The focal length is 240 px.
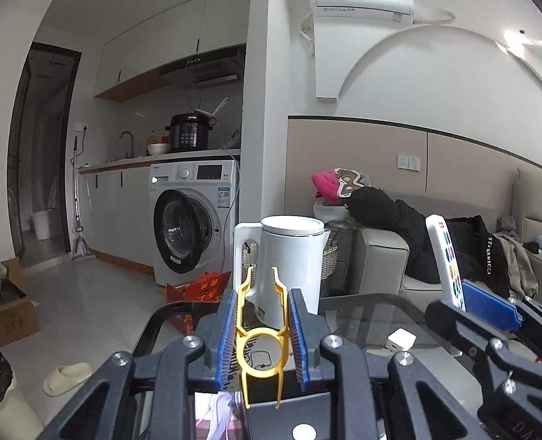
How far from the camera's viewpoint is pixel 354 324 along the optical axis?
486 millimetres

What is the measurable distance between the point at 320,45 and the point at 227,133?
3.381 ft

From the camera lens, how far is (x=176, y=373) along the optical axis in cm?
5.8

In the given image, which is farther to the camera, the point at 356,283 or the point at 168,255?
the point at 168,255

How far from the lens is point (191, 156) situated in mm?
1354

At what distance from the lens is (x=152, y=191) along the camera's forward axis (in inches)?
53.42

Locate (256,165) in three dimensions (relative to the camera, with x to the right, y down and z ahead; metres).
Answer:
(-0.076, -0.283, 1.208)

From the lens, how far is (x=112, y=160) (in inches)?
84.70

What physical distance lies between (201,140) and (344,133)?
98.2 cm

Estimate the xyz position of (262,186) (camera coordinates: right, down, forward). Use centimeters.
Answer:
(-4.3, -17.2, 122.8)

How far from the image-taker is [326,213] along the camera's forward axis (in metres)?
1.340

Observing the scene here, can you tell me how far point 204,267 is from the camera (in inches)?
52.84

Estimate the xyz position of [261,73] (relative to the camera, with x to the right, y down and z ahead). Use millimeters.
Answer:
(-46, -797, 1115)

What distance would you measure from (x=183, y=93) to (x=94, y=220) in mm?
1446

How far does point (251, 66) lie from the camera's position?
1115 millimetres

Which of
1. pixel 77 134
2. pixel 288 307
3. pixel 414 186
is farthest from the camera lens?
pixel 77 134

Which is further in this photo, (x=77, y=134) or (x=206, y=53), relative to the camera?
(x=77, y=134)

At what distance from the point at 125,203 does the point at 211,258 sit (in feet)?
2.989

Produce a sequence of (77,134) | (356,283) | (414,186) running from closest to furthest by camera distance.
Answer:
(356,283), (414,186), (77,134)

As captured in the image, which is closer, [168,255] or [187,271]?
[187,271]

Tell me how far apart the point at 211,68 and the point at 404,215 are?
5.481ft

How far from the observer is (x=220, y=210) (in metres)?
1.262

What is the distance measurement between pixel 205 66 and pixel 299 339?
1926 mm
